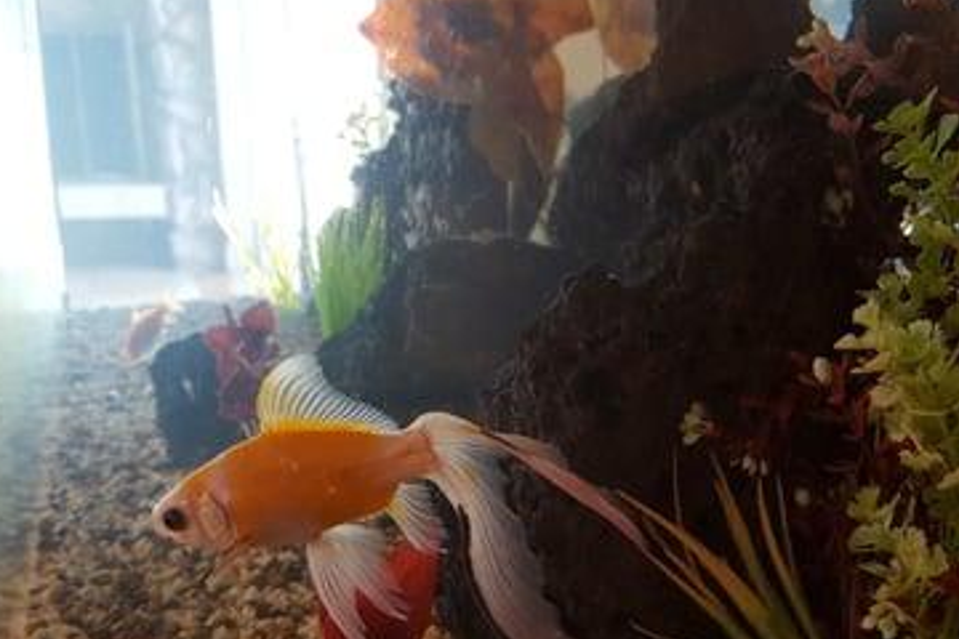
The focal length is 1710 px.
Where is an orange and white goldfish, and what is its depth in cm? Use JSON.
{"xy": [360, 483], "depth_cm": 50.8}
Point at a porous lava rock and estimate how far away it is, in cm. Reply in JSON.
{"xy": [672, 355], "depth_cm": 53.0}
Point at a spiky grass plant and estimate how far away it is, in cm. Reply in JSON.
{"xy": [752, 600], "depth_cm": 55.7}
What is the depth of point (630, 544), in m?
0.544
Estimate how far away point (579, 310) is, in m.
0.515
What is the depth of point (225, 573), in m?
0.511
